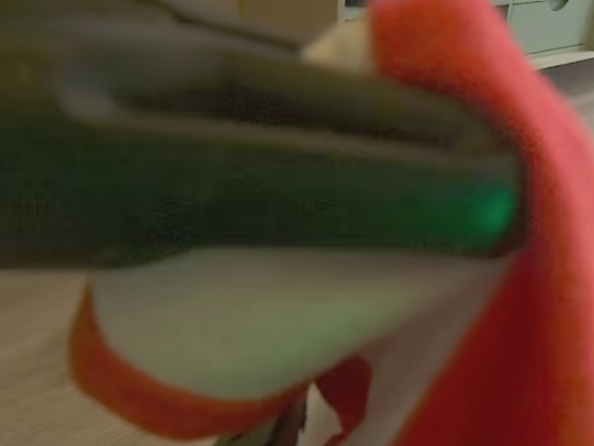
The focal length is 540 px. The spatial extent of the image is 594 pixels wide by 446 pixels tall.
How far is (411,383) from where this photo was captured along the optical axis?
0.064 metres

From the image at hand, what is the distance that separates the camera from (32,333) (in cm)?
90.5

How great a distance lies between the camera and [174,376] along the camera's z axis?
0.062 metres

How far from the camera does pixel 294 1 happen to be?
4.082 feet

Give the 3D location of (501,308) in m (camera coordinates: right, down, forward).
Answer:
(0.022, 0.009, 0.056)

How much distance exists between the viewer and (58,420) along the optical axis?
76.1 centimetres

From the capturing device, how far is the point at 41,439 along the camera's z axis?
0.734m

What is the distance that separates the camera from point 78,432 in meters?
0.743

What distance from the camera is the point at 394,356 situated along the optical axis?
0.067m

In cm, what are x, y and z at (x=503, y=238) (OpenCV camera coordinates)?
(2.1, 0.2, 5.4)

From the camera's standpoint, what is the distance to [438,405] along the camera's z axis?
6.1cm

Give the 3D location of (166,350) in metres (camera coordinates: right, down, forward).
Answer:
(-0.014, 0.014, 0.061)
